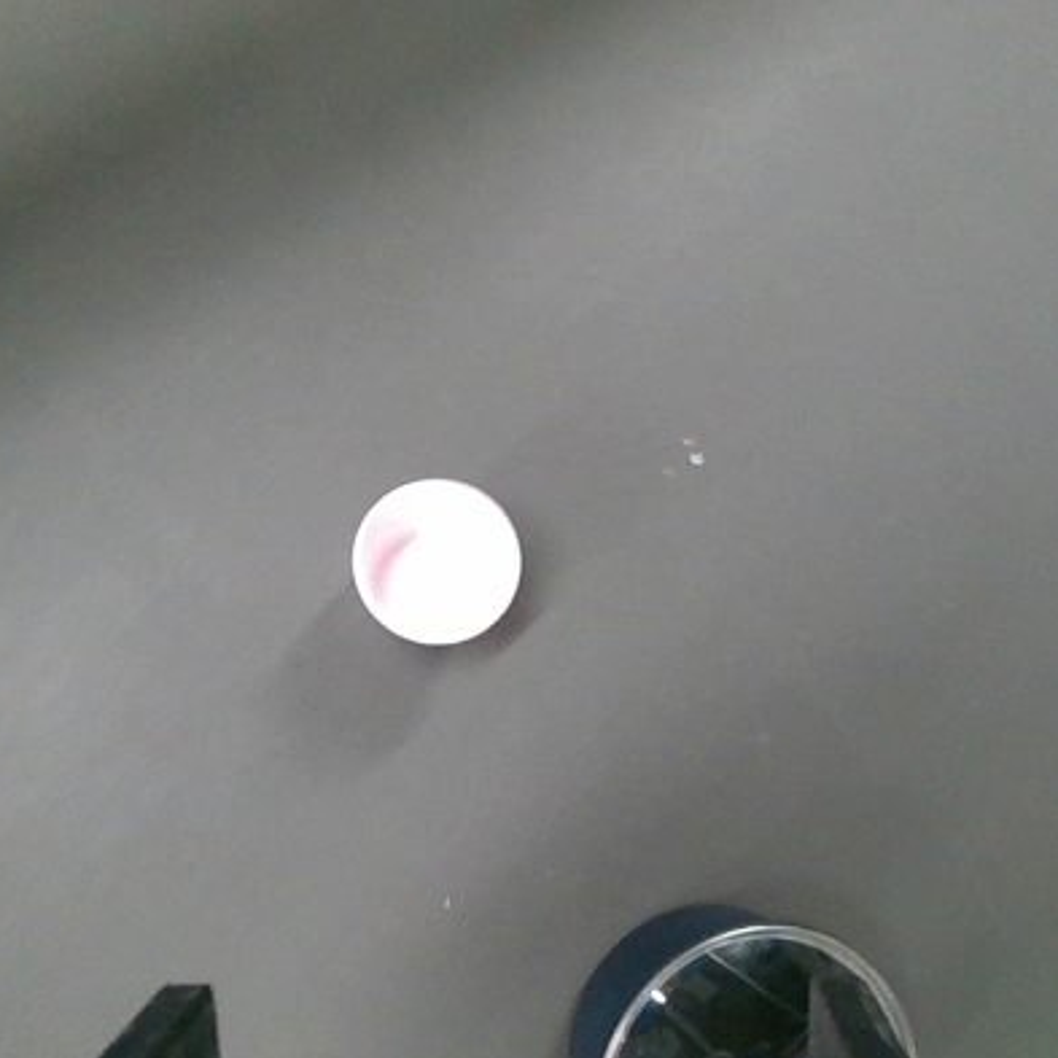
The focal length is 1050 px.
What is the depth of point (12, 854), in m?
0.51
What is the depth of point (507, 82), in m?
0.59
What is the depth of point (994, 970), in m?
0.64
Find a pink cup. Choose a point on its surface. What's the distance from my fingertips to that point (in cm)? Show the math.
Where the fingertips would meet: pixel (519, 1051), depth: about 16.4 cm
Pink cup: pixel (437, 561), depth: about 49.6 cm
Forward = object depth - fingertip depth = 49.6 - 16.4 = 33.2 cm
Right of the fingertips: about -6.0 cm
Down from the fingertips: about -10.8 cm
Straight-line distance = sqrt(forward^2 + right^2 + down^2) = sqrt(33.2^2 + (-6.0)^2 + (-10.8)^2) = 35.4 cm
